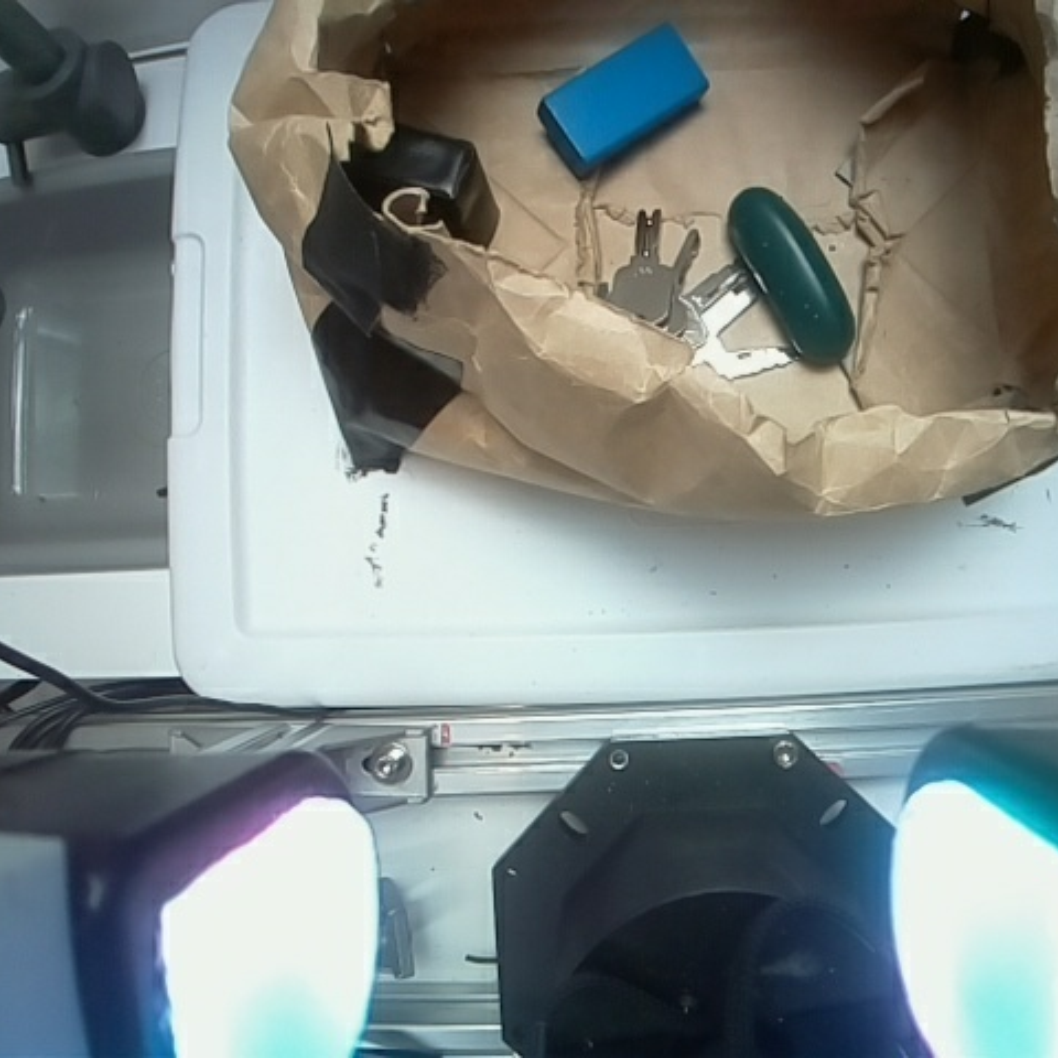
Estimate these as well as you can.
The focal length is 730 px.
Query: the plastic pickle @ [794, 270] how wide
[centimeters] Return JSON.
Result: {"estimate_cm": 2.5}
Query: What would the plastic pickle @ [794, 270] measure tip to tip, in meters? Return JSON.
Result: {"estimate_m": 0.074}
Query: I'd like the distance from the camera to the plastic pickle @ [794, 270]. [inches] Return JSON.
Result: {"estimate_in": 10.4}
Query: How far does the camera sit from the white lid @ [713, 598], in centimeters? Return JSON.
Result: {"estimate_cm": 28.0}
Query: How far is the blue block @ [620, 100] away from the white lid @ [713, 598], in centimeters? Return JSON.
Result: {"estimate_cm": 19.3}
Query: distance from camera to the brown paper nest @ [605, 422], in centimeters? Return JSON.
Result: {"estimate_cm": 18.1}
